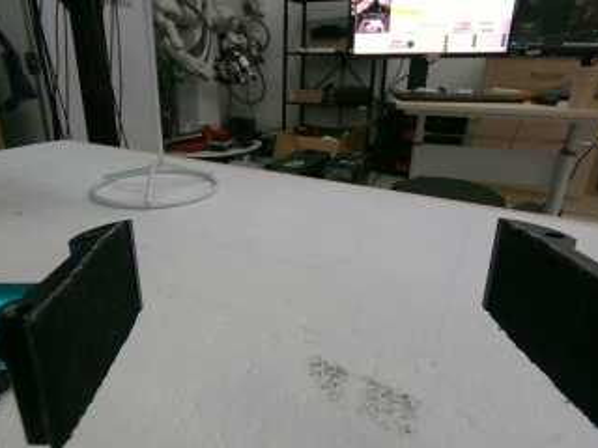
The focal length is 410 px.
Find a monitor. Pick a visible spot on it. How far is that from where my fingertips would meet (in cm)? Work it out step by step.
Where the fingertips would meet: pixel (301, 246), depth ≈ 11.2 cm
Monitor: pixel (398, 27), depth ≈ 159.5 cm
Forward = object depth - fingertip depth = 159.5 - 11.2 = 148.3 cm
Right of the fingertips ≈ 50.3 cm
Down from the fingertips ≈ -78.1 cm
Total distance = sqrt(forward^2 + right^2 + down^2) = sqrt(148.3^2 + 50.3^2 + (-78.1)^2) = 175.0 cm
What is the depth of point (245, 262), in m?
0.292
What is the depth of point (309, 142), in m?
2.719
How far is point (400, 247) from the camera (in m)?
0.316
